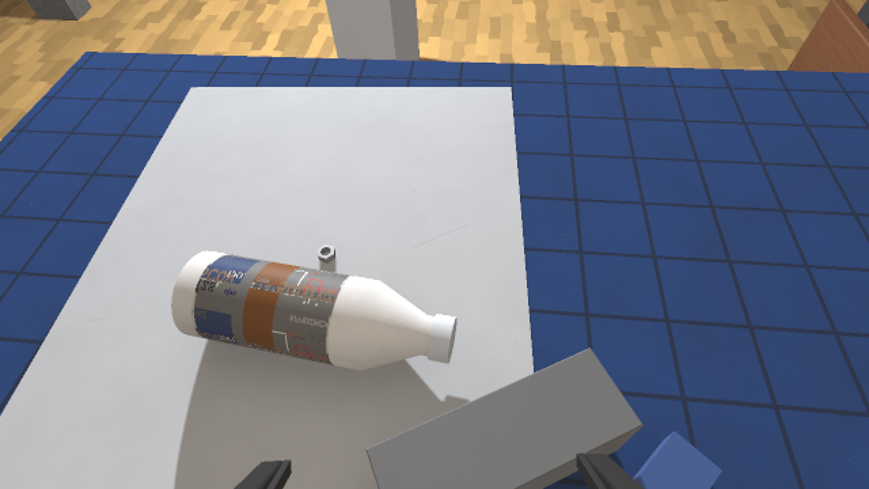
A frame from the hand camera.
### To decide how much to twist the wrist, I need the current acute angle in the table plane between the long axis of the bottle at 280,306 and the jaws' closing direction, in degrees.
14

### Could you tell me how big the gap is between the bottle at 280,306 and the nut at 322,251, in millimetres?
34

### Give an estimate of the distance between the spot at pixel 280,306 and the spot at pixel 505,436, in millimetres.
154

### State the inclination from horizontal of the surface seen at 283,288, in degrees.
1

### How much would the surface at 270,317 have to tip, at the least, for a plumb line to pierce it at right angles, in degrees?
38

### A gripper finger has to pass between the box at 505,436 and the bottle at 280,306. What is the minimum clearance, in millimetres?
35

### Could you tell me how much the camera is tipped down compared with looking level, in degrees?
53

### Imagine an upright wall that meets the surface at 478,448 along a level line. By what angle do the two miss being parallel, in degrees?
90

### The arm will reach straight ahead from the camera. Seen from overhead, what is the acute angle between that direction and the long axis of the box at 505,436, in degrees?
69

